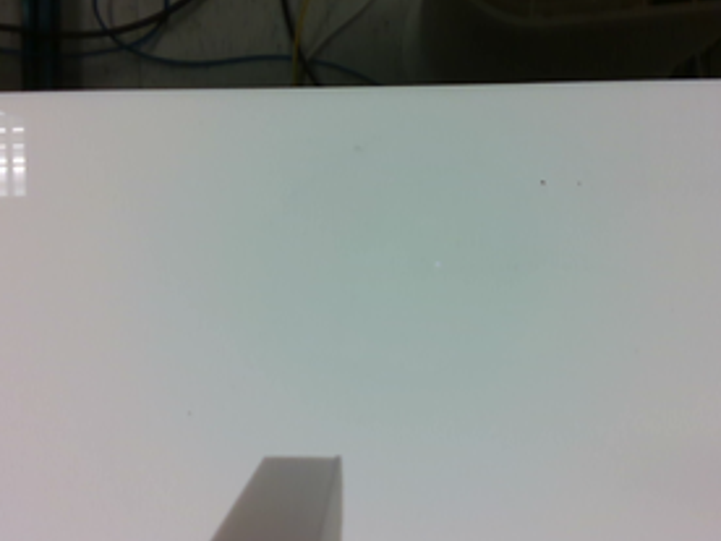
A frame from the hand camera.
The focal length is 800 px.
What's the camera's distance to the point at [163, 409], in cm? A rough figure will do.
31 cm
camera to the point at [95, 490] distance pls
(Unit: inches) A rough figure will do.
12 in
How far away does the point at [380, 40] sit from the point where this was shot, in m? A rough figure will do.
1.24 m
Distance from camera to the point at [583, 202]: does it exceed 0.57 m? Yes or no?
No
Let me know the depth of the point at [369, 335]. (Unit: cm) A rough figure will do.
31 cm
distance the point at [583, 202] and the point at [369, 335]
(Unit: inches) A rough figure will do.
4 in
